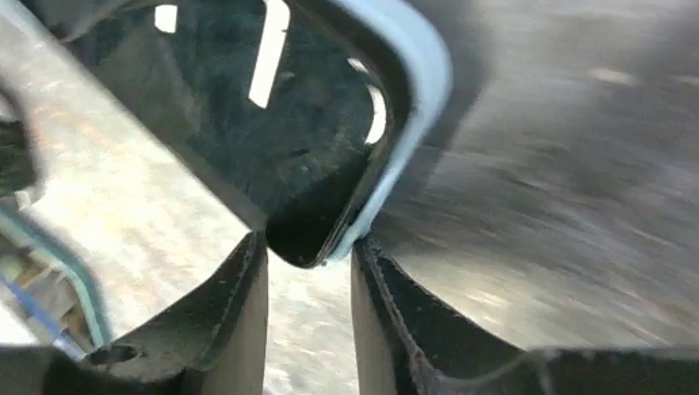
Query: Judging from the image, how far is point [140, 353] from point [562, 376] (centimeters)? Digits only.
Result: 5.5
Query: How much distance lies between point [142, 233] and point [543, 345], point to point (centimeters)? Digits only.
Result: 16.2
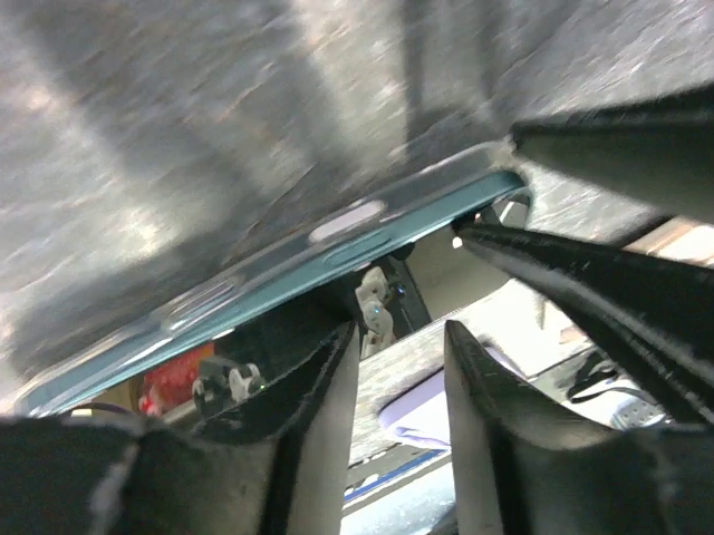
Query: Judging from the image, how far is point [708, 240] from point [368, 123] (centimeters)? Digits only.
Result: 20.5
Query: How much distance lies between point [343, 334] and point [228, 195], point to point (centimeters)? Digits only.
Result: 4.5
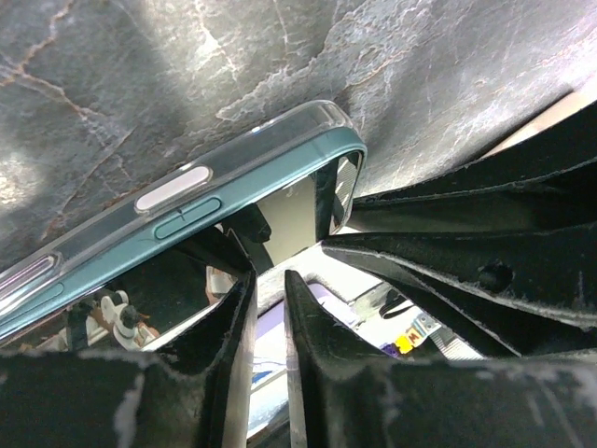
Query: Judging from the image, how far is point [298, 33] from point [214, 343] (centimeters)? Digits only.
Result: 6.9
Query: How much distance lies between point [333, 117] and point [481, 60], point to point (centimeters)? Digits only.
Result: 7.5
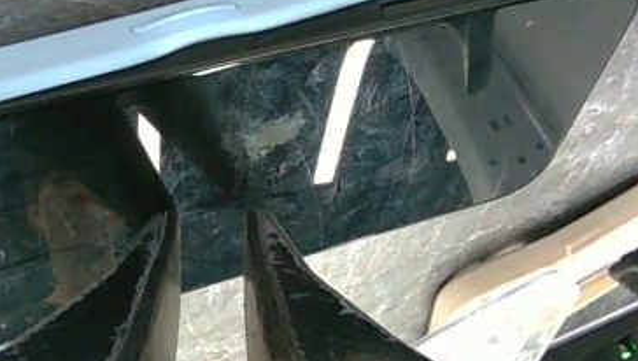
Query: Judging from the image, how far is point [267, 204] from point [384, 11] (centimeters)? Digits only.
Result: 4.9
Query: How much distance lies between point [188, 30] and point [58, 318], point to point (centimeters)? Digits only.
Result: 5.2
